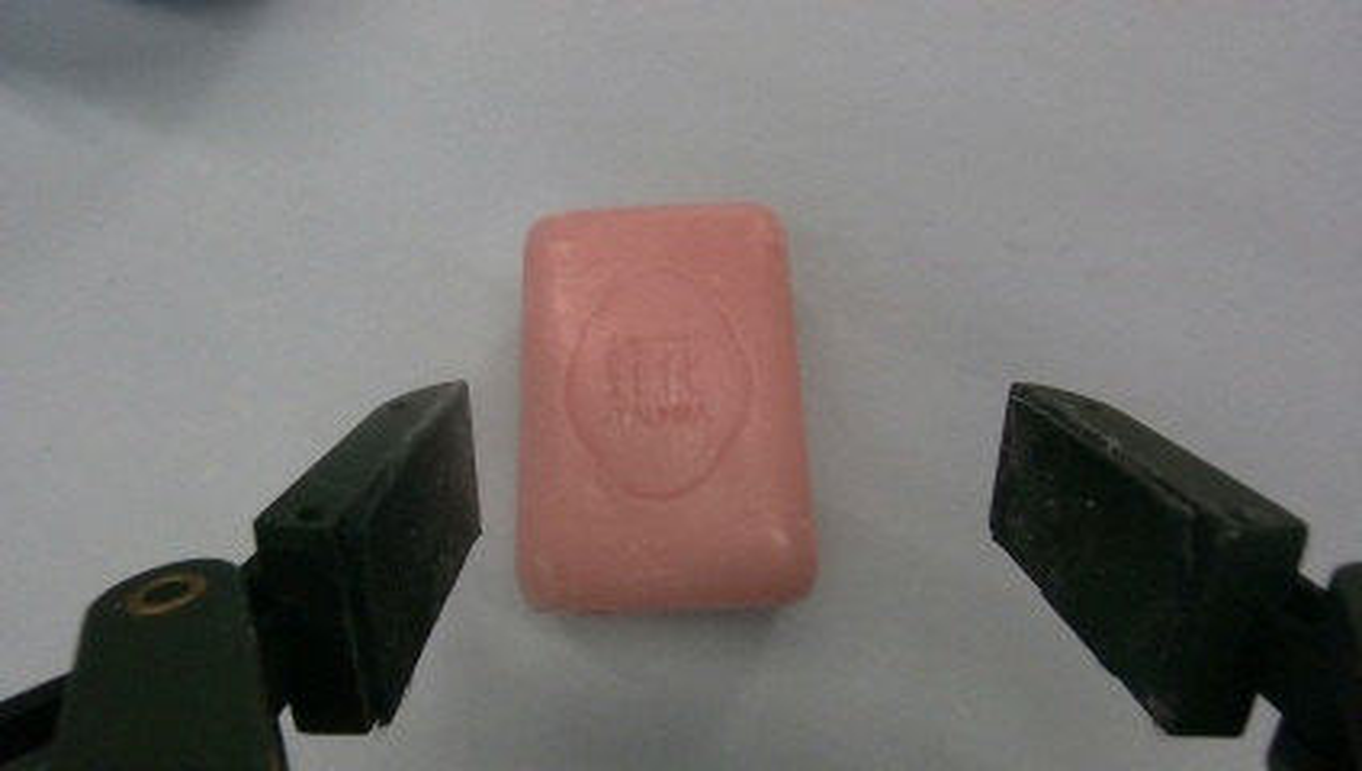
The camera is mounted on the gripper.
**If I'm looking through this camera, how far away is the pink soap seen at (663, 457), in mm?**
Looks like 119 mm.

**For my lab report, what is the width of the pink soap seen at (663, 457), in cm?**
4.9 cm wide.

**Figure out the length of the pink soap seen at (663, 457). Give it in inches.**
2.9 in.

